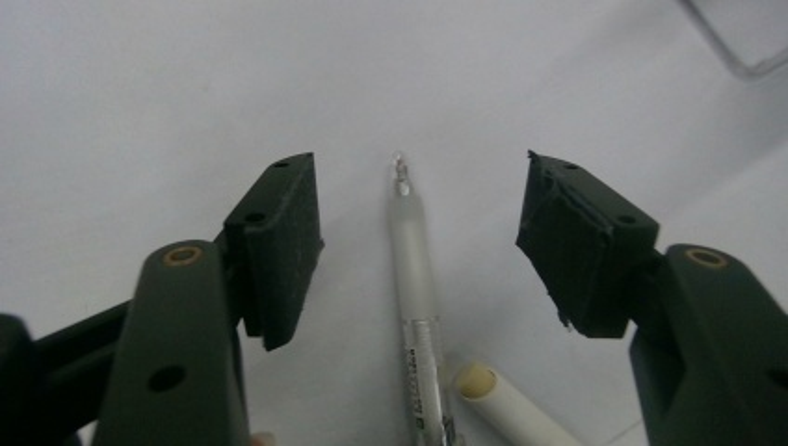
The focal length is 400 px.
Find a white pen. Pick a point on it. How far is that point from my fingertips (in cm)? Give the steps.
Where the fingertips would meet: pixel (411, 205), depth ≈ 10.8 cm
White pen: pixel (428, 385), depth ≈ 12.1 cm
Ahead = object depth - fingertip depth = 12.1 - 10.8 = 1.3 cm
Right of the fingertips ≈ 0.6 cm
Down from the fingertips ≈ 5.3 cm
Straight-line distance = sqrt(ahead^2 + right^2 + down^2) = sqrt(1.3^2 + 0.6^2 + 5.3^2) = 5.5 cm
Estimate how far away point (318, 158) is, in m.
0.138
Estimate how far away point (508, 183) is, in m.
0.139
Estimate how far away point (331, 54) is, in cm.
14.5
